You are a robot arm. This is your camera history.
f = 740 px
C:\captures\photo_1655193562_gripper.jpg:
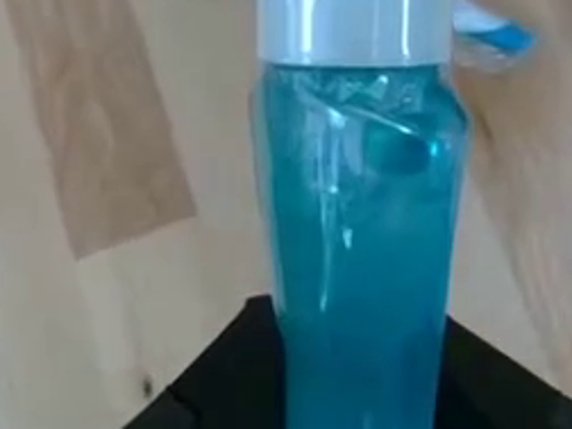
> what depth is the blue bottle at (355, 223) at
Maybe 7.9 cm.
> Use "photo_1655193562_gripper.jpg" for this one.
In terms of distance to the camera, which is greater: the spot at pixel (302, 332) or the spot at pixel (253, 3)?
The spot at pixel (253, 3) is deeper.
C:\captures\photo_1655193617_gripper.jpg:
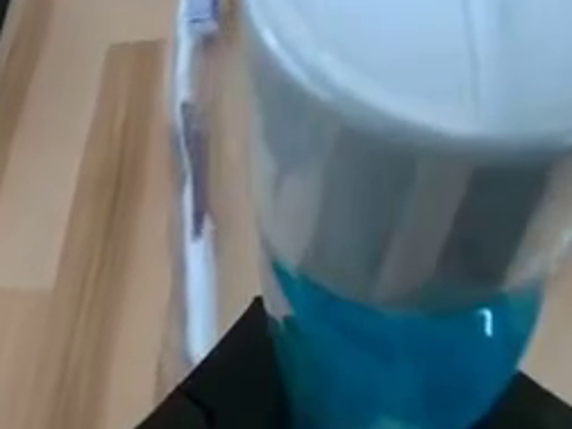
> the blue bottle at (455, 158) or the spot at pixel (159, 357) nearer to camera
Closer: the blue bottle at (455, 158)
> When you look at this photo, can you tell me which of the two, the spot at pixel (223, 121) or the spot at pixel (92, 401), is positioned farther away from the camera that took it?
Probably the spot at pixel (223, 121).
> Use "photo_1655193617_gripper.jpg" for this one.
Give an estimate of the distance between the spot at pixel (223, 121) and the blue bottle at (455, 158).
That's roughly 23.8 cm.
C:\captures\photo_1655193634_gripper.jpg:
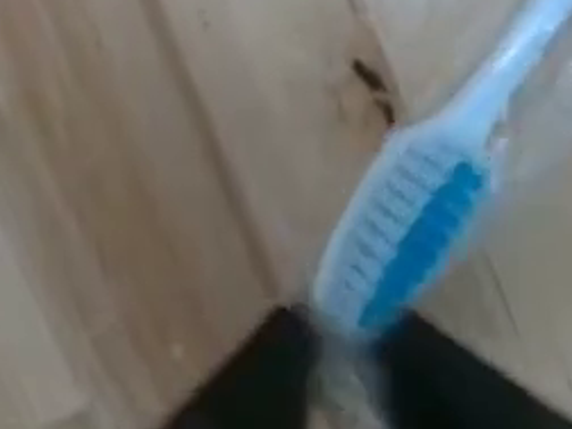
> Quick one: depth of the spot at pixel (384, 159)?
Depth: 10.1 cm.
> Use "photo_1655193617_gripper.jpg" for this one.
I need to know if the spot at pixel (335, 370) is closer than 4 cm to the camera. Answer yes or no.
No.
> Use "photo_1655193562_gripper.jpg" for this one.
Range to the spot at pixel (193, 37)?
Estimated at 25.8 cm.
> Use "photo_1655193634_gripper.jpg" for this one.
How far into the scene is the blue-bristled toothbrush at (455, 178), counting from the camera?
That's 9.7 cm.
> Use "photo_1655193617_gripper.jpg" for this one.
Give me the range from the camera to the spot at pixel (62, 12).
Somewhere near 32.4 cm.
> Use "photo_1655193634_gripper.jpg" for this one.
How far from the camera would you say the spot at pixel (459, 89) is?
9.9 cm.
